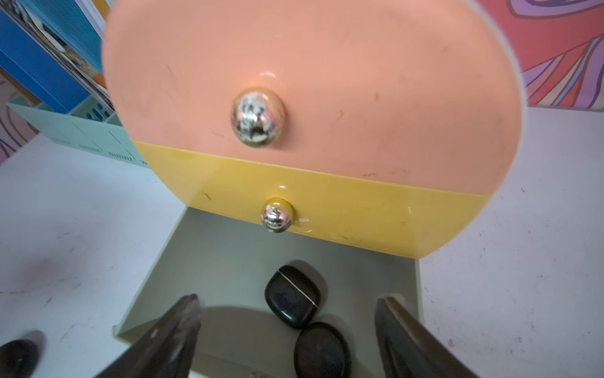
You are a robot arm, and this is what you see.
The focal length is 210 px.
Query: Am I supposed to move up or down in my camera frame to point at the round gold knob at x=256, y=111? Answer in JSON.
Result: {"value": "up"}
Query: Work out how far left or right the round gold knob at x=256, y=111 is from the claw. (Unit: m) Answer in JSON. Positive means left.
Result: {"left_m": 0.015}
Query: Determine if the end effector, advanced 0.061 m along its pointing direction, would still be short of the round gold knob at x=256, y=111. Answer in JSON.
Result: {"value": false}
